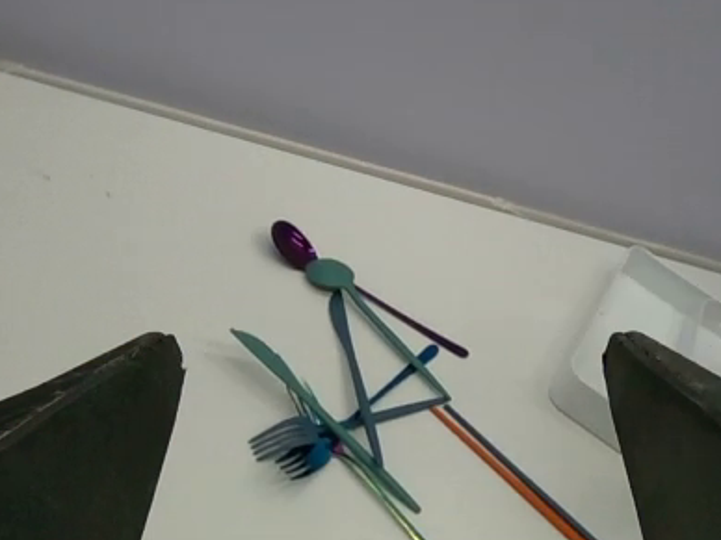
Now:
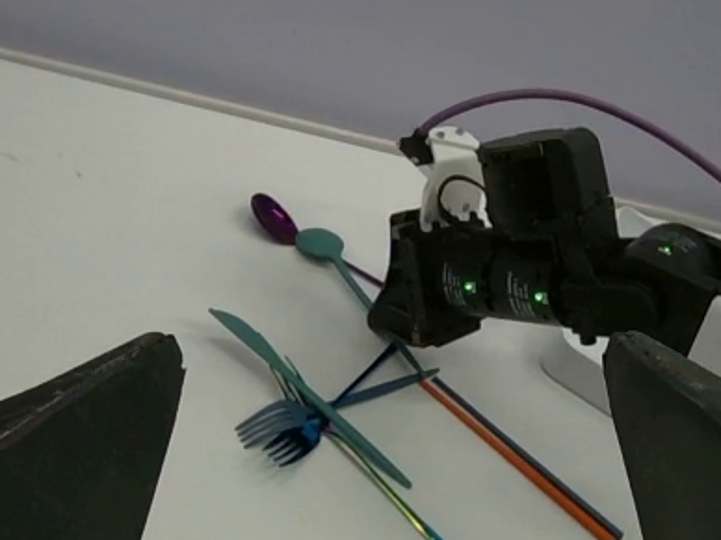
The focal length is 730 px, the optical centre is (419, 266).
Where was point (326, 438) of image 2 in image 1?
[337, 459]
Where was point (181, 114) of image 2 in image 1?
[207, 140]
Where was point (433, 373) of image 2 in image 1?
[445, 401]
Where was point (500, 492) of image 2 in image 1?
[507, 521]
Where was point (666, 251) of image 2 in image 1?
moved
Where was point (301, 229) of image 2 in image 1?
[319, 257]
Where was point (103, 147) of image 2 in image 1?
[131, 169]
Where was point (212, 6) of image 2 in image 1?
[243, 39]
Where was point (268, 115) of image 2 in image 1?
[291, 145]
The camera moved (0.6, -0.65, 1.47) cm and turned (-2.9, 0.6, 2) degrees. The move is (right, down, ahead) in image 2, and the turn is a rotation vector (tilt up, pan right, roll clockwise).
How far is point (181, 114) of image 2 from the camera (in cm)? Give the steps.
Match in image 1: (207, 140)
Lens distortion: small
Corrected for the turn = (207, 140) rotated by (2.9, -0.6, -2) degrees = (192, 109)
Parallax in x = 192 - 181 = 11 px
Pixels from centre = 192 - 419 = -227 px
Depth = (focal length * move right - pixels from centre * move ahead) / parallax = (730 * 0.6 - (-227) * 1.47) / 11 = (438 - (-333.69)) / 11 = 771.69 / 11 = 70.2 cm
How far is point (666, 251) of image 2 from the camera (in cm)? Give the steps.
Match in image 1: it moved, so can't triangulate
Estimated depth ≈ 40.2 cm
